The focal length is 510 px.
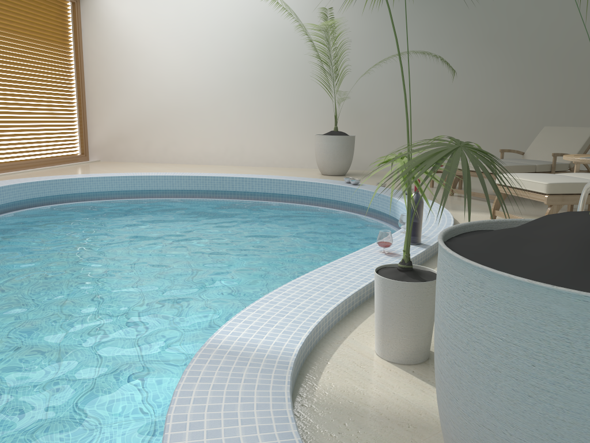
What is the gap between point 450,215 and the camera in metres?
4.52

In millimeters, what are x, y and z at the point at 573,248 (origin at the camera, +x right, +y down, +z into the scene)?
(517, 50, 949)

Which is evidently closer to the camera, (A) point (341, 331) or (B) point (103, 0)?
(A) point (341, 331)

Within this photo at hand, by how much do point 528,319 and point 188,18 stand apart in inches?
373

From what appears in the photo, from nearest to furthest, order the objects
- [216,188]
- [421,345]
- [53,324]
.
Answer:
[421,345] < [53,324] < [216,188]

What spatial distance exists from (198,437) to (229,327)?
703mm

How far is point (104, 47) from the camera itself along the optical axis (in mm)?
9514

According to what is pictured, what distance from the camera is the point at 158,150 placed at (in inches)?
384

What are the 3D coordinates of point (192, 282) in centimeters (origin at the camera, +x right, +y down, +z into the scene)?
(-72, 43, 359)

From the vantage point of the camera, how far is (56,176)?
669cm

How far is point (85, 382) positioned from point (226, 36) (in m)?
8.01

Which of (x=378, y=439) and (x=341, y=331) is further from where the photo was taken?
(x=341, y=331)

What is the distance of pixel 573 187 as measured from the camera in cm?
414

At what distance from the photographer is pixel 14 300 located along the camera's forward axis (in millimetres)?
3189

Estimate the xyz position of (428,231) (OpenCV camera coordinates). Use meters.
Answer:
(1.01, 0.07, 3.86)

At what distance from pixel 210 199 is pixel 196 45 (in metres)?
3.56

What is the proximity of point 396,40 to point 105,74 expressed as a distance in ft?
29.3

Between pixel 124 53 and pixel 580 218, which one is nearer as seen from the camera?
pixel 580 218

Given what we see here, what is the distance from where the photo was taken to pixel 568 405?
2.60 ft

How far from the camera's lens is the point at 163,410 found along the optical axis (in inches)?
79.8

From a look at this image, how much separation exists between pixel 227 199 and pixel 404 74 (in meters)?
3.96

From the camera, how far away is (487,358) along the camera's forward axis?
2.92 feet

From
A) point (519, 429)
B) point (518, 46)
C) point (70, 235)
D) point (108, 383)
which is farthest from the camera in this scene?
point (518, 46)
